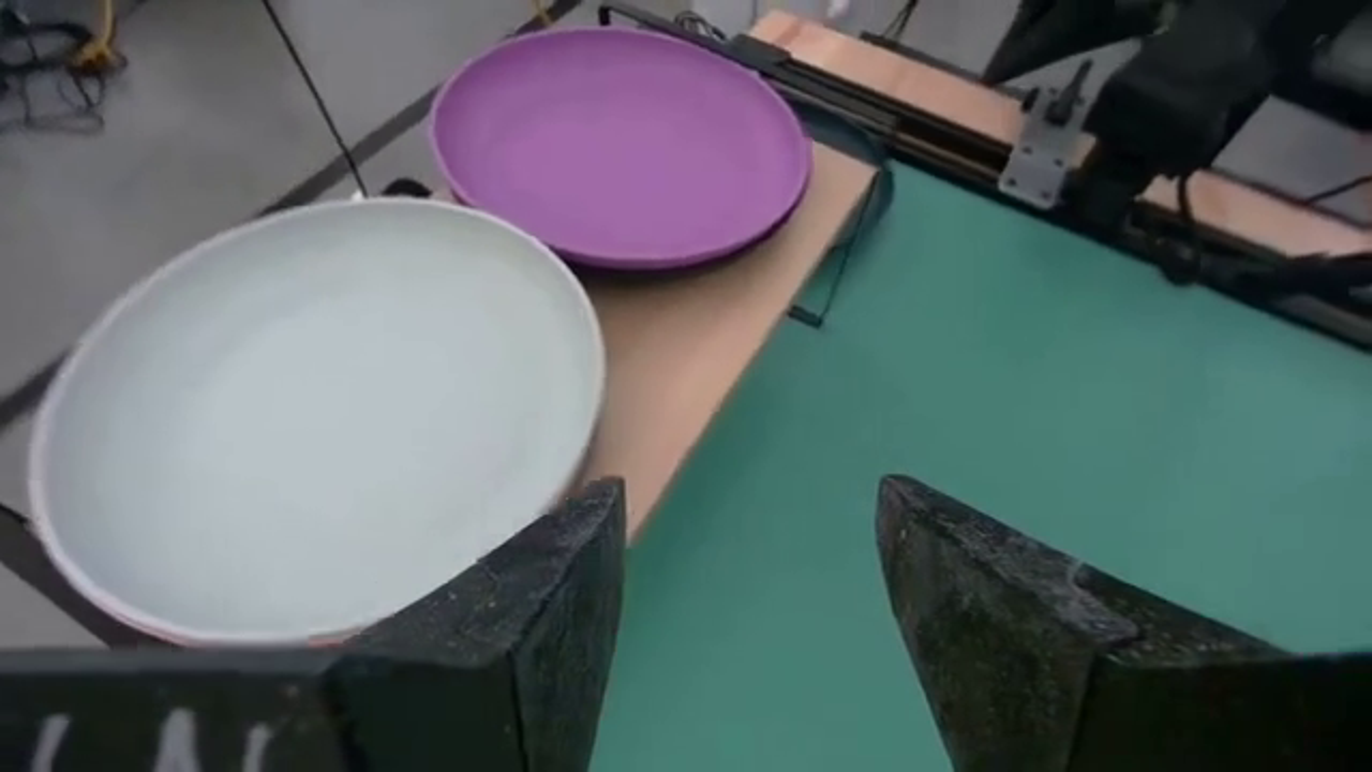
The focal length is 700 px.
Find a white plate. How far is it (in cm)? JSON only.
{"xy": [322, 408], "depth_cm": 27.6}
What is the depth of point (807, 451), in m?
0.47
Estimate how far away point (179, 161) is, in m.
1.85
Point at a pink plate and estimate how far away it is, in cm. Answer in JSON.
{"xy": [616, 140], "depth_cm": 37.7}
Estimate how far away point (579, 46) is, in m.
0.40
